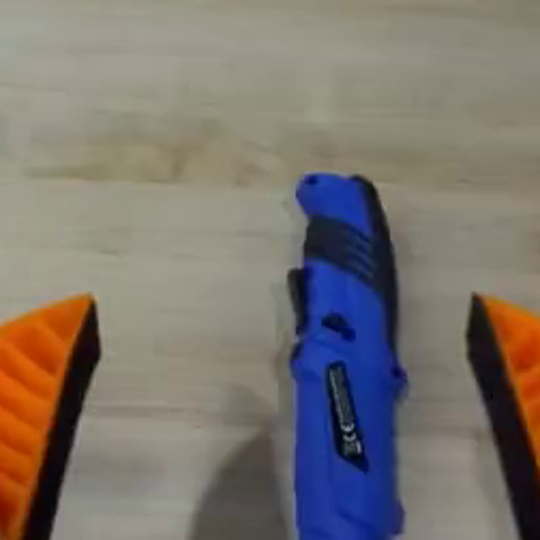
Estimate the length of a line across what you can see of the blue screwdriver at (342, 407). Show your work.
Physical size ~ 4.6 cm
Endpoints: (296, 409), (394, 405)
Apparent size = sqrt((394 - 296)**2 + (409 - 405)**2) = 98 px
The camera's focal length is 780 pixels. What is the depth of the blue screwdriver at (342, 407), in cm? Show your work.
Distance from the camera = focal length * physical size / apparent size = 780 * 4.6 / 98 = 36.6 cm
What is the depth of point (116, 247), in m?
0.438
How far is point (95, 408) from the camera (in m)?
0.405
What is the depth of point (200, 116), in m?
0.471
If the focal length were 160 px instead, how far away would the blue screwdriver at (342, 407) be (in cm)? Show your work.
Distance from the camera = focal length * physical size / apparent size = 160 * 4.6 / 98 = 7.5 cm
